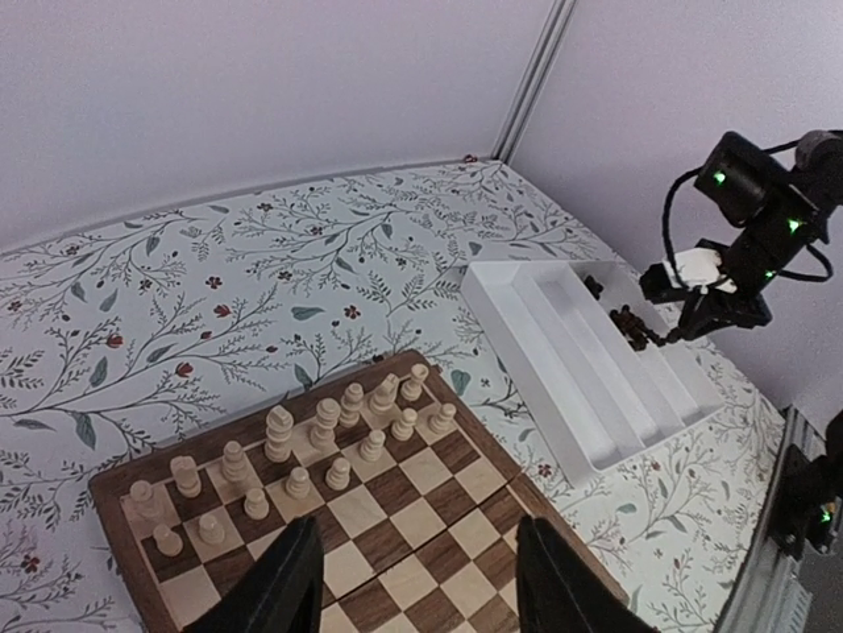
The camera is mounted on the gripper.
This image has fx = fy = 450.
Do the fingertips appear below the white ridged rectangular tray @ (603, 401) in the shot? yes
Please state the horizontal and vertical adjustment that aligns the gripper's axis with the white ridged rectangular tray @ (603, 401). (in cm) right 18.7 cm, down 17.8 cm
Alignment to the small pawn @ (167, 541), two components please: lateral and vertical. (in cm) left 14.7 cm, down 12.6 cm
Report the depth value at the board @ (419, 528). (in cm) ~28.0 cm
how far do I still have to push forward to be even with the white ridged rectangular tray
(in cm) ~28.1 cm
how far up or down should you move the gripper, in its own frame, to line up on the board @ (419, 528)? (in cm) down 16.6 cm
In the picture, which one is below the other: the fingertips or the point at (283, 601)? the point at (283, 601)
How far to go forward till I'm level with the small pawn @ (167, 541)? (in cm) ~7.1 cm
